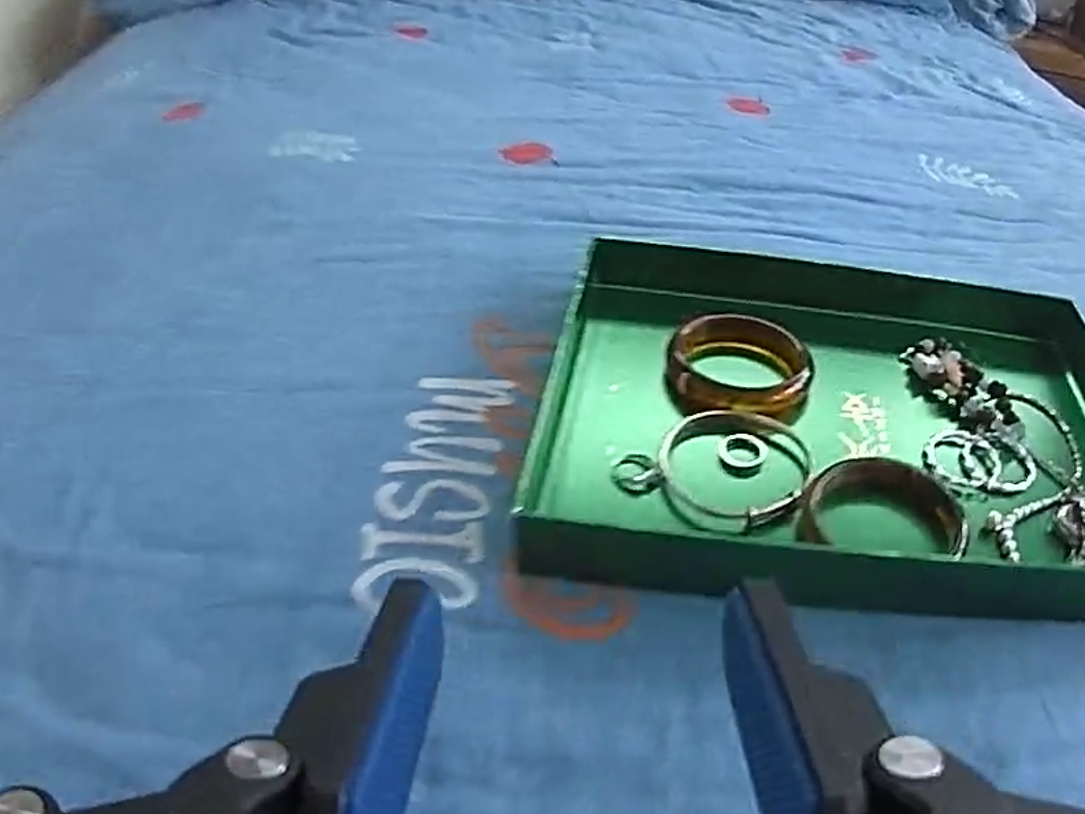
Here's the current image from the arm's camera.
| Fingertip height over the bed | 158 mm |
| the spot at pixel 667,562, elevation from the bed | 20 mm |
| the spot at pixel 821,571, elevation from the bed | 25 mm |
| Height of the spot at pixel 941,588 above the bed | 21 mm |
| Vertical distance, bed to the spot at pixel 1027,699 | 0 mm |
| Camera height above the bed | 266 mm |
